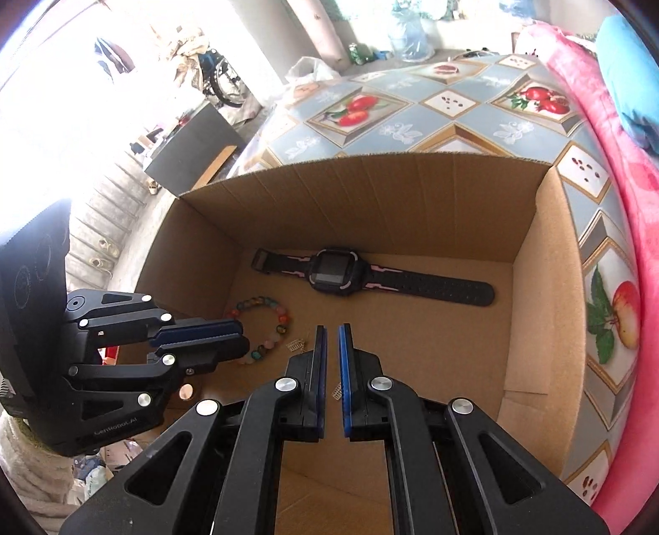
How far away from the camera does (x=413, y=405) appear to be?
2.58 inches

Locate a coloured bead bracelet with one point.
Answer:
[265,327]

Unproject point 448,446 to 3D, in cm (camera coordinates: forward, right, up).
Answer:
(5.5, 3.4, -5.1)

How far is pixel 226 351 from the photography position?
127 mm

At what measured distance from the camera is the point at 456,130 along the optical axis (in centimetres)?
27.6

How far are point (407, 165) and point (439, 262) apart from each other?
10.9cm

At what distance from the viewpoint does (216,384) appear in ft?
0.87

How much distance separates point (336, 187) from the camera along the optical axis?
187mm

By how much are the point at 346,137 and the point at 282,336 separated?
0.964 feet

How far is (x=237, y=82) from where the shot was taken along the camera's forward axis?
1.71 m

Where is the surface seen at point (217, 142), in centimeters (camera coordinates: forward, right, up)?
(130.8, -66.9, 74.8)

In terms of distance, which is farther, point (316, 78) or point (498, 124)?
point (316, 78)

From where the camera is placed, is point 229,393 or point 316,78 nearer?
point 229,393

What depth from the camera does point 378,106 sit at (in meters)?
0.36

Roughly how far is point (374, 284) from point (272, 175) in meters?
0.13

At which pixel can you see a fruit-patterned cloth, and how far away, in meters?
(411, 118), 0.319 meters

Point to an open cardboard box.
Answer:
(537, 290)

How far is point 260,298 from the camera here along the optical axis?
0.28 metres

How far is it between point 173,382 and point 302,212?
0.575 ft

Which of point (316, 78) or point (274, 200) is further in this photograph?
point (316, 78)

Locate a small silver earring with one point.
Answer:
(297, 344)
